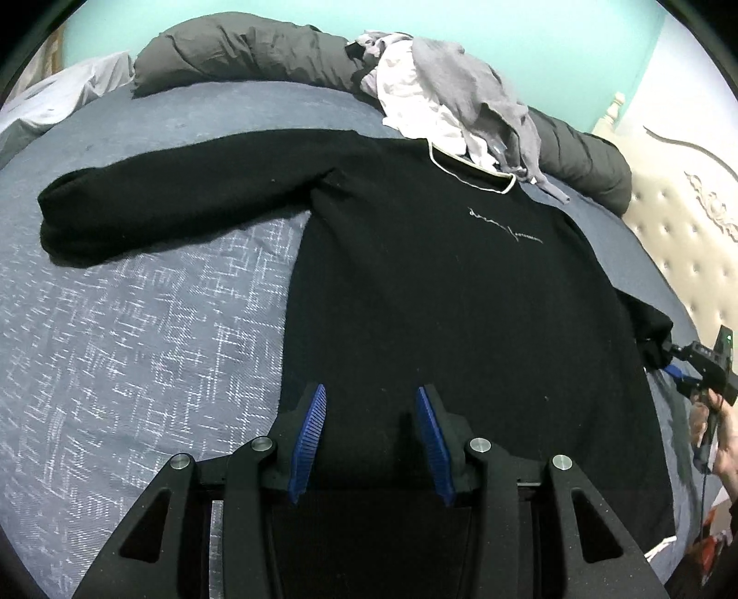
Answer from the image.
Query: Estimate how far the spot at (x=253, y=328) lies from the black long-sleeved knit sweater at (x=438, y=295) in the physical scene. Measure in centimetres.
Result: 12.9 cm.
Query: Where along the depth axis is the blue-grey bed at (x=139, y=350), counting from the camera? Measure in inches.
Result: 4.8 in.
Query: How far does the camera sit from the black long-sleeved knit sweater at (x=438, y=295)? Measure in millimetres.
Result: 203 mm.
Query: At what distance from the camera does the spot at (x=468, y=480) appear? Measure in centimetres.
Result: 6.6 cm.
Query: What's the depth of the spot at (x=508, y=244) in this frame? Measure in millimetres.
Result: 293 mm.
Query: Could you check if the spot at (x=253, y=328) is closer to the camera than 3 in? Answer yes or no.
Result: No.
